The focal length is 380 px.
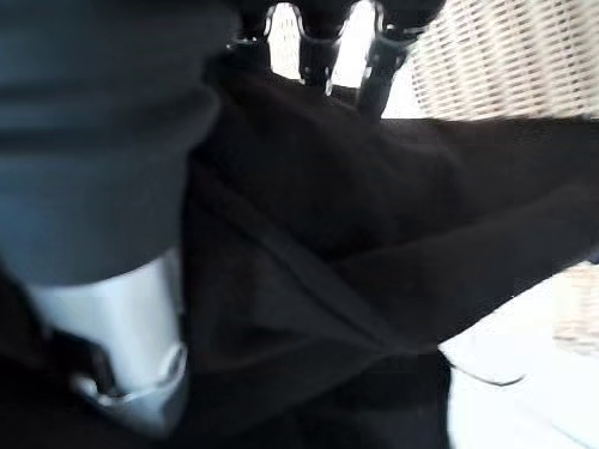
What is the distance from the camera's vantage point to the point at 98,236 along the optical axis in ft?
0.198

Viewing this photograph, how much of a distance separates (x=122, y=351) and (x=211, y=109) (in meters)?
0.050

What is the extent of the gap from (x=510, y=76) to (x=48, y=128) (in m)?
0.303

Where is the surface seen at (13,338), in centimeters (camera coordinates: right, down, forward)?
(-5.9, 2.3, 7.3)

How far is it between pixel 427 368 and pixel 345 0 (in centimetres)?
11.3

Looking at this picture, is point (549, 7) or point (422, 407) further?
point (549, 7)

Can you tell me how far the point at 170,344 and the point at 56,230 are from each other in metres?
0.034

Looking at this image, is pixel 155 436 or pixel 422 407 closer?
pixel 155 436

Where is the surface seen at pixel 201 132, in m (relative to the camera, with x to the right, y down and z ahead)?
(-0.017, -0.016, 0.063)

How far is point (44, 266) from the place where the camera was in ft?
0.201

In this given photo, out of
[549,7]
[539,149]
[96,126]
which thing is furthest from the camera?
[549,7]

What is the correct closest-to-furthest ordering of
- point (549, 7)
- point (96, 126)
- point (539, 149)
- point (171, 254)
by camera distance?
point (96, 126) < point (171, 254) < point (539, 149) < point (549, 7)

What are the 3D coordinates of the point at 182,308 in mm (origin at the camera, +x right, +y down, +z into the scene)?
(-25, 18, 81)

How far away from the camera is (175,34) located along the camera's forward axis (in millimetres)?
51

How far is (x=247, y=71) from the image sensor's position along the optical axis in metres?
0.107

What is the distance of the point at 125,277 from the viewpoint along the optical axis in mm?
66

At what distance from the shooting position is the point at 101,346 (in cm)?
7.1

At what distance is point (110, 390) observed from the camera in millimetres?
77

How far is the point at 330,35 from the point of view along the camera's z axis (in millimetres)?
114

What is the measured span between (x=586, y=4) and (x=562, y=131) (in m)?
0.175

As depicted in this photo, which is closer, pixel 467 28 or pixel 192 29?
pixel 192 29

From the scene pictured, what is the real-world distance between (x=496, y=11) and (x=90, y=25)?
0.294 m

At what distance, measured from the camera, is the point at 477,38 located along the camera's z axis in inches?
10.87
